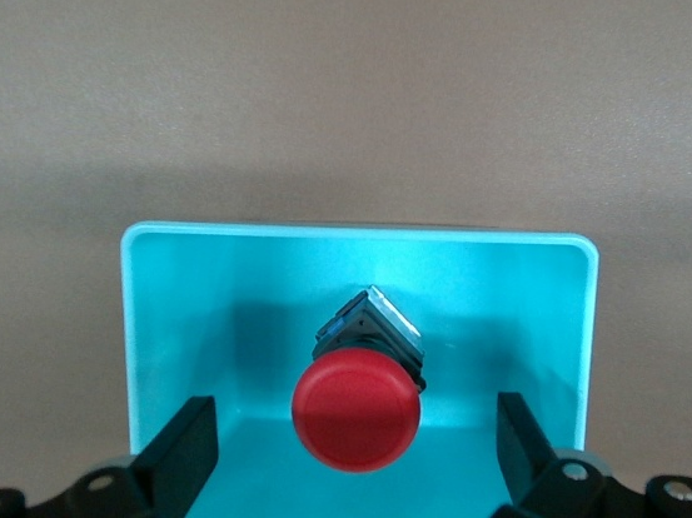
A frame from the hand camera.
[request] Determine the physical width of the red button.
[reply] 3.8 centimeters
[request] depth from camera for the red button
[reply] 14.2 centimeters
